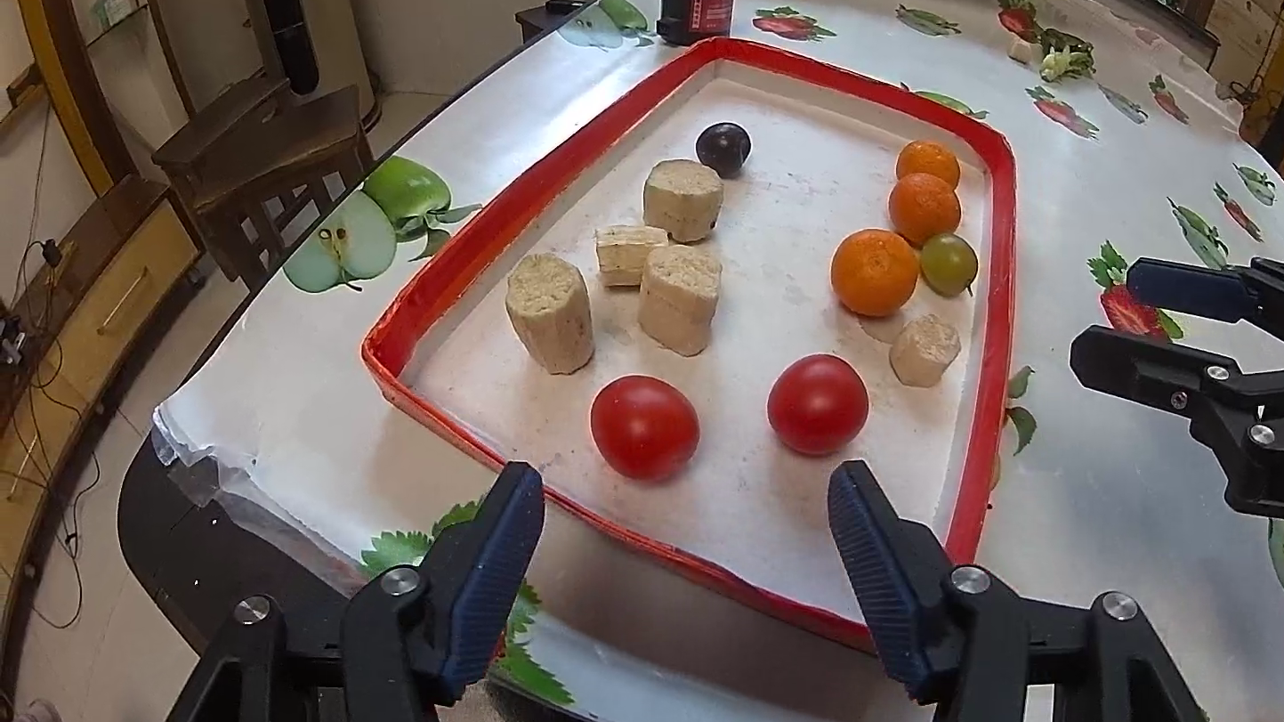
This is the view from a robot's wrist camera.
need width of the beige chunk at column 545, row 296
26 millimeters
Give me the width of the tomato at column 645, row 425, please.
34 millimeters
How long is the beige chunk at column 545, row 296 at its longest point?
42 millimeters
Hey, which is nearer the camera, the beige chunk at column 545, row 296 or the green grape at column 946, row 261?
the beige chunk
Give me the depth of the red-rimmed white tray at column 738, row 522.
166 millimeters
